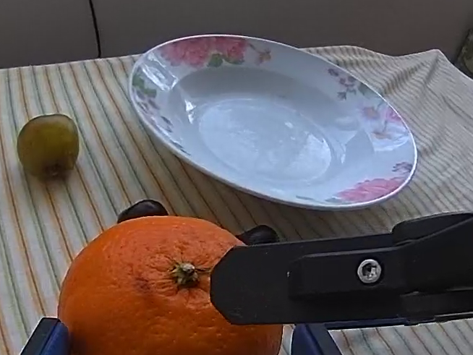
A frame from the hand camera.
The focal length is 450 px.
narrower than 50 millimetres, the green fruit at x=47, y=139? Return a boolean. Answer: true
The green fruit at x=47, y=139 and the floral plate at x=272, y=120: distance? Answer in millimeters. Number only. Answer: 149
